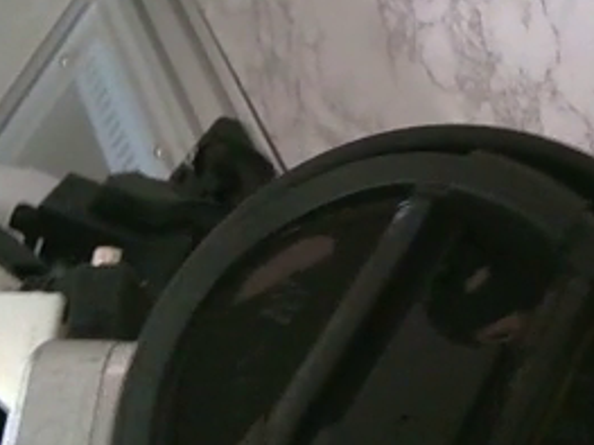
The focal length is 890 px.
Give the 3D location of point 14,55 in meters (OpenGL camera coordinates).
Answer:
(-0.224, 0.136, -0.754)

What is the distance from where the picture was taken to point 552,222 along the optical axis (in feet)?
0.352

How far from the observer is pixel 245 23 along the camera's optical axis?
57.3 centimetres

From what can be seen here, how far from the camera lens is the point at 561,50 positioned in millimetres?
402

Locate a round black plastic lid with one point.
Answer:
(446,419)

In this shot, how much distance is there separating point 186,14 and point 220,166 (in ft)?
0.437

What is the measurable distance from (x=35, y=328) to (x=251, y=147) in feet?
1.293

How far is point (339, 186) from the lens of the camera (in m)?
0.122

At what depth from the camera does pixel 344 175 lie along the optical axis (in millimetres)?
122

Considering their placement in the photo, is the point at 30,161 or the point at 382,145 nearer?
the point at 382,145

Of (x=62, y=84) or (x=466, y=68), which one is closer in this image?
(x=466, y=68)

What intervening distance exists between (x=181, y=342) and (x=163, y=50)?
1.721ft

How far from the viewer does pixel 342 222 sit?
0.125m

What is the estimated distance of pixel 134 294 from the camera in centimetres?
16.1

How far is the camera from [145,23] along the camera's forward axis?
2.142 ft

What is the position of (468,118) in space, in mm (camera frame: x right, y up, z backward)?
(86, 52, -437)

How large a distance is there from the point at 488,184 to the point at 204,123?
490mm

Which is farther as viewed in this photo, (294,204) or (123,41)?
(123,41)
